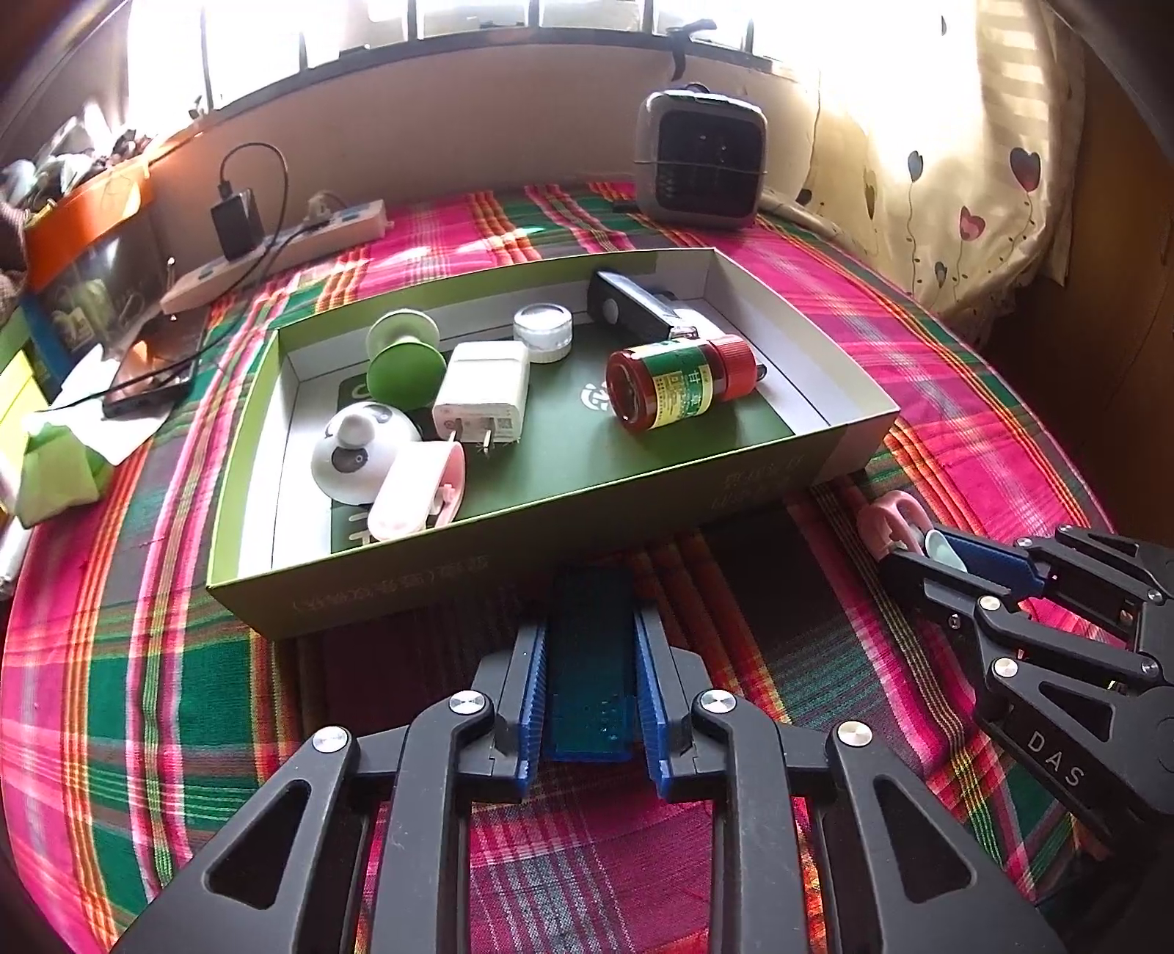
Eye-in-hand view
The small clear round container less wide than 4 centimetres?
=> yes
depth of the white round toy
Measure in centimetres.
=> Its depth is about 13.9 centimetres.
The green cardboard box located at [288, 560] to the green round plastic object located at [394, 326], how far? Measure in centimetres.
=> Just about 10.5 centimetres.
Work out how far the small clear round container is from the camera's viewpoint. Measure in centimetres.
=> 18.8 centimetres, roughly.
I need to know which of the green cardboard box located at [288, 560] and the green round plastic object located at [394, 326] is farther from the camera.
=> The green round plastic object is further.
